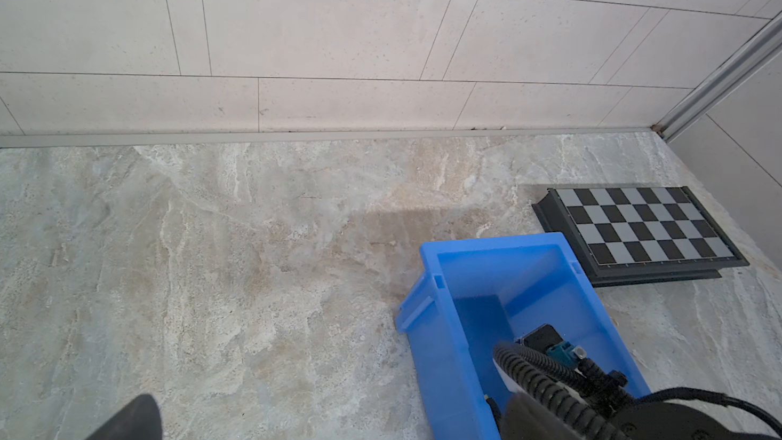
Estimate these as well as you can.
My fingers vs the blue bin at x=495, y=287: how far apart, left to right, in inches? Leave out the unit. Use signs: + is left.
Answer: -7.1
Determine the axial distance between the fingertips and the blue bin. I need it in inches. Leave out the unit.
Answer: 10.3
